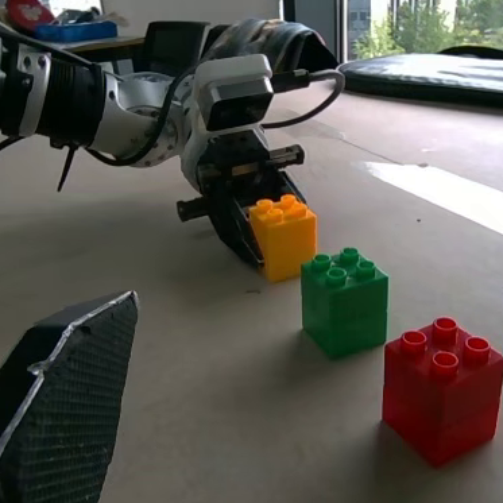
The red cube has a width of 4.2cm.
